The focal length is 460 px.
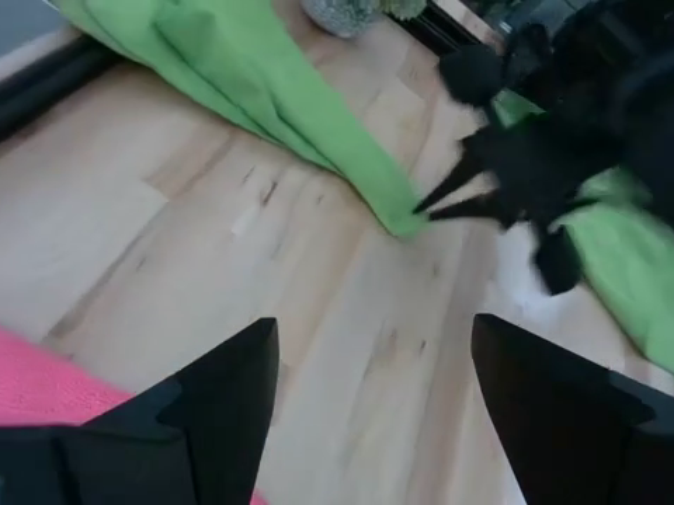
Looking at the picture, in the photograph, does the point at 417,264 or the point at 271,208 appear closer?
the point at 271,208

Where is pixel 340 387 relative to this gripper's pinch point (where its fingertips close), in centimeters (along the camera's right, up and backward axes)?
(-0.6, -7.0, -19.1)

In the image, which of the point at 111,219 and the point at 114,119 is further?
the point at 114,119

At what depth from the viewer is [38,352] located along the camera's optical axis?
0.218 m

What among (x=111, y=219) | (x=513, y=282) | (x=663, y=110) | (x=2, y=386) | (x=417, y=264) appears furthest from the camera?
(x=513, y=282)

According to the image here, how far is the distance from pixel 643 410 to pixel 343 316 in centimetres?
27.1

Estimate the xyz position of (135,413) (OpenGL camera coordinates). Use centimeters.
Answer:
(-2.7, -2.2, -6.0)

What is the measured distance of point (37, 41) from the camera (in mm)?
302

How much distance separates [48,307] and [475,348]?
229mm

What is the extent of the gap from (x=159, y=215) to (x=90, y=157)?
57mm

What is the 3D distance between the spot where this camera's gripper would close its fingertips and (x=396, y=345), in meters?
0.238

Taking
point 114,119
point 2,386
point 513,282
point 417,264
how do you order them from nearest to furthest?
1. point 2,386
2. point 114,119
3. point 417,264
4. point 513,282

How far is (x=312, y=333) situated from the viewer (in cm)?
31.0

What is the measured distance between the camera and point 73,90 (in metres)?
0.306

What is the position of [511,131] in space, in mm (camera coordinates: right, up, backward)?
(119, 82, -310)

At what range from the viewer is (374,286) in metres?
0.356

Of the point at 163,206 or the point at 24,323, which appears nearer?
the point at 24,323

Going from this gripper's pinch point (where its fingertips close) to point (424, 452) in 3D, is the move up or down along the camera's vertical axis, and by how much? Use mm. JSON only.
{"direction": "down", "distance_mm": 116}

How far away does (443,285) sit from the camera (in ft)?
1.296

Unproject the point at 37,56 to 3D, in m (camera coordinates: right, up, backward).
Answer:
(-0.198, 0.129, -0.295)

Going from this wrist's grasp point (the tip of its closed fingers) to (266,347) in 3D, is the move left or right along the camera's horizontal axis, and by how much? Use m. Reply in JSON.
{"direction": "left", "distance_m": 0.023}

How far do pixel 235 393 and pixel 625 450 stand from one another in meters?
0.055

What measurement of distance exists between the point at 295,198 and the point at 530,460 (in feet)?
0.979

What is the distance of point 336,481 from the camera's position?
10.62 inches

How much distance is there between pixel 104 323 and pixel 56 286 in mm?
32

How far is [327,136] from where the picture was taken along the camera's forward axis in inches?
15.26

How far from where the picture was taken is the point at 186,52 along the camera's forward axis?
352 millimetres
